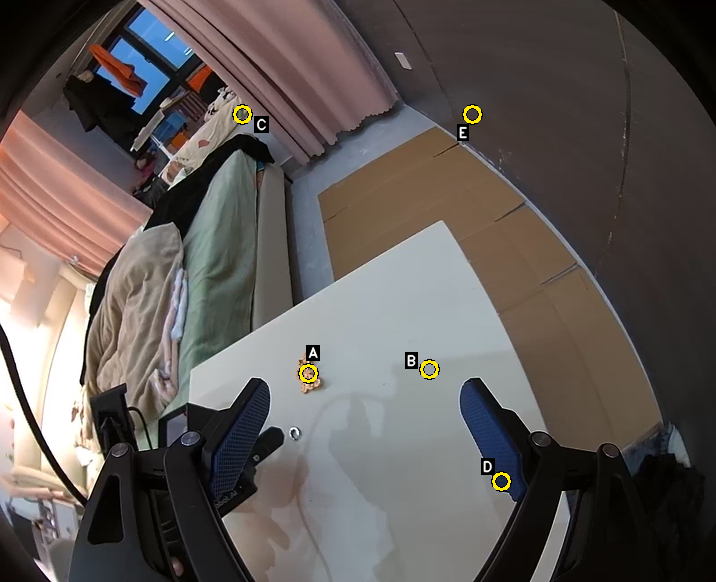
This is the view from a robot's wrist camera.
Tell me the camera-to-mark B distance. 20cm
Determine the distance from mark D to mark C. 174cm
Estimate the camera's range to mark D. 7cm
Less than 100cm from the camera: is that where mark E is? Yep
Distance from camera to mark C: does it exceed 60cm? Yep
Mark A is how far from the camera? 26cm
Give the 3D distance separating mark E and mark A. 90cm
